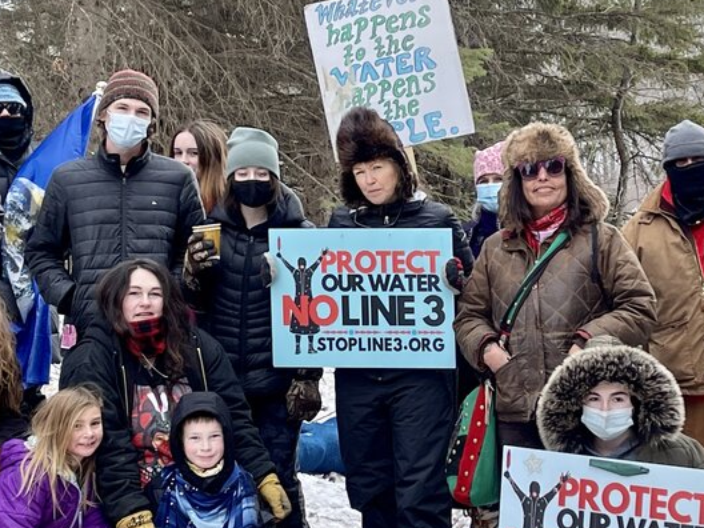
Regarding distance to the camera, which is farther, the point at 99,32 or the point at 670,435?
the point at 99,32

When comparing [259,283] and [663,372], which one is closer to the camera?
[663,372]

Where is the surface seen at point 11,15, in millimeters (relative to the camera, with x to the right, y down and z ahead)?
(-3416, -2514, 10143)

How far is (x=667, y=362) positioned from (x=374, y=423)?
1.38 meters

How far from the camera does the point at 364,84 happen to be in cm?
646

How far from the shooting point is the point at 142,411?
435 cm

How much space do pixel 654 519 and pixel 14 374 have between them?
2.84 m

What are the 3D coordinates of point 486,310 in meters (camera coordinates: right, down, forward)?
(0.59, 0.20, 4.34)

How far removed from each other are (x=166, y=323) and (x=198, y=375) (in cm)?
27

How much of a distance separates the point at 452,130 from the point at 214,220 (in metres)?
2.02

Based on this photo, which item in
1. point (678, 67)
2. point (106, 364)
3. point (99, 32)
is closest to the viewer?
point (106, 364)

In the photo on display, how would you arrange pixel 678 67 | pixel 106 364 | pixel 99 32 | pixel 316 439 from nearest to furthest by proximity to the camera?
pixel 106 364 → pixel 316 439 → pixel 99 32 → pixel 678 67

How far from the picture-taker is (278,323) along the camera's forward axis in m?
4.55

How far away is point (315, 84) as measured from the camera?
11.3m

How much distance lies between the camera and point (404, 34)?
634cm

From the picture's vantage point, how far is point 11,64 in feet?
30.5

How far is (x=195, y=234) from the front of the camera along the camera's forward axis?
4.46 meters

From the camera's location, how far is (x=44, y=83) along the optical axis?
9.46m

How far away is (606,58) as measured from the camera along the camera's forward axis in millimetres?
12427

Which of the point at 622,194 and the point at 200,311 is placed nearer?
the point at 200,311

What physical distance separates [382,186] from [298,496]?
1.64 m

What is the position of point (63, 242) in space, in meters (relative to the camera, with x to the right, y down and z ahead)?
(-1.36, -0.11, 4.79)

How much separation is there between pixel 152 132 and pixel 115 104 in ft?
0.88
